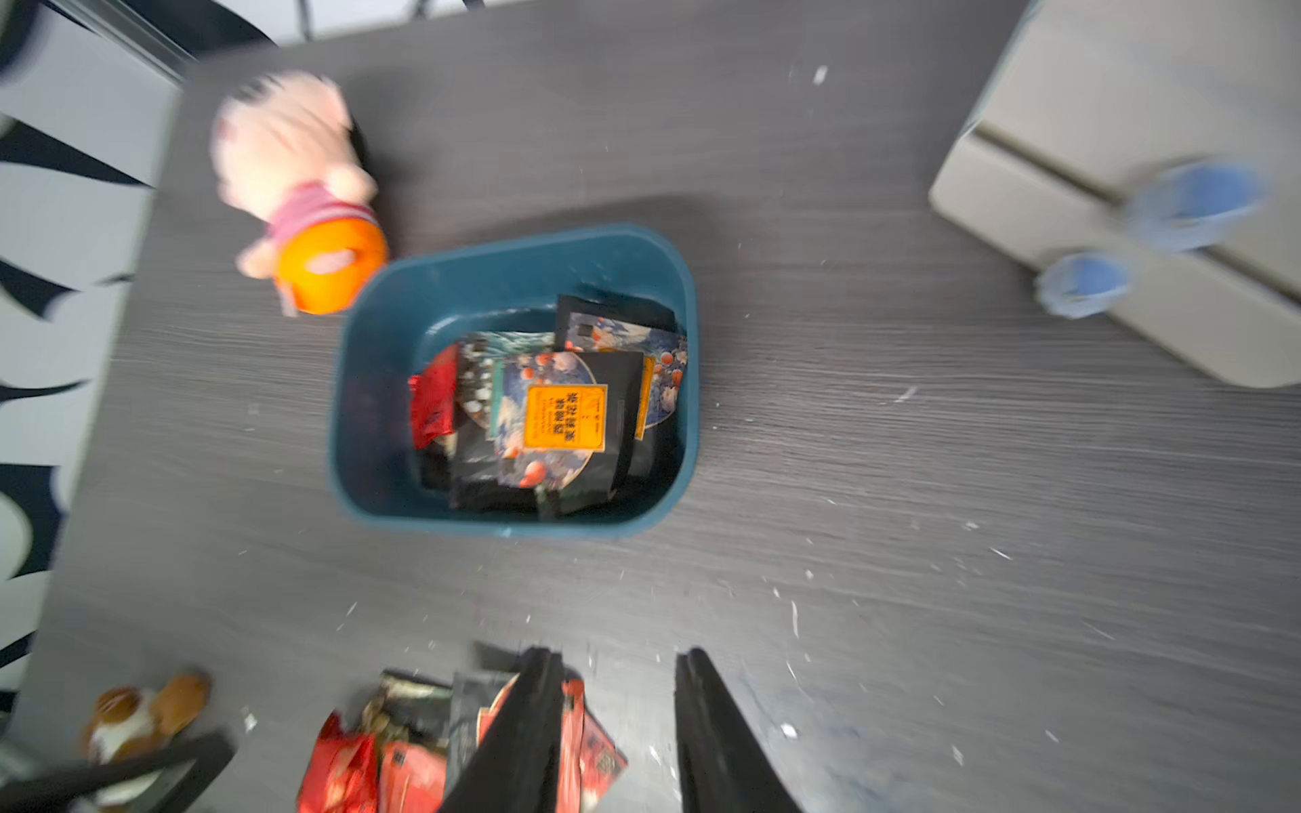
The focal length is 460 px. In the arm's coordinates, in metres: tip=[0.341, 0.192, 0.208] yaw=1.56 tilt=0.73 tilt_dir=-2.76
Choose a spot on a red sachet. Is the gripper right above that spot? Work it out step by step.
Red sachet: at (341, 780)
Where the gripper would land: (739, 566)
Gap right in the image ≈ -0.256 m
Gap up in the image ≈ -0.133 m
Image right, in the arm's axes = (cos(yaw), sin(yaw)) = (cos(1.56), sin(1.56)) = (0.011, 1.000)
Image up, in the arm's axes = (-sin(yaw), cos(yaw)) = (-1.000, 0.011)
Move = gap right · image right + gap up · image up = -0.256 · (0.011, 1.000) + (-0.133) · (-1.000, 0.011) = (0.130, -0.257) m
Goal = tip + move = (0.341, 0.192) + (0.130, -0.257) = (0.471, -0.065) m
Distance to move = √(0.130² + (-0.257)²) = 0.288 m
Lined up (within 0.02 m)? 0.288 ≥ 0.02, so no
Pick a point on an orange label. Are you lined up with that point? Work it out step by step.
Orange label: at (566, 408)
Where the gripper would land: (739, 566)
Gap right in the image ≈ -0.093 m
Gap up in the image ≈ 0.086 m
Image right, in the arm's axes = (cos(yaw), sin(yaw)) = (cos(1.56), sin(1.56)) = (0.011, 1.000)
Image up, in the arm's axes = (-sin(yaw), cos(yaw)) = (-1.000, 0.011)
Move = gap right · image right + gap up · image up = -0.093 · (0.011, 1.000) + 0.086 · (-1.000, 0.011) = (-0.087, -0.092) m
Goal = tip + move = (0.341, 0.192) + (-0.087, -0.092) = (0.254, 0.100) m
Distance to move = √((-0.087)² + (-0.092)²) = 0.127 m
Lined up (within 0.02 m)? 0.127 ≥ 0.02, so no
